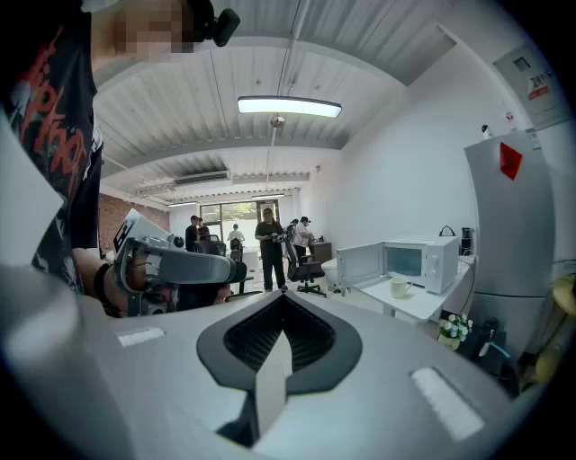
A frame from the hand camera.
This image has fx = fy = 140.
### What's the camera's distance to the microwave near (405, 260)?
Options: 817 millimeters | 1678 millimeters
817 millimeters

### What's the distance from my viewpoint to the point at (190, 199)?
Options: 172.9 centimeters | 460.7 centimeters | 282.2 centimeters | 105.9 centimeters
460.7 centimeters

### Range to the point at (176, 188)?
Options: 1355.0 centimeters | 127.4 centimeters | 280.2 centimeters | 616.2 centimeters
280.2 centimeters

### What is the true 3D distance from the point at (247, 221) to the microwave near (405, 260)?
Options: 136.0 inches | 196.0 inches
196.0 inches

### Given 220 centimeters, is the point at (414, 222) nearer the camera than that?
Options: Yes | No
Yes

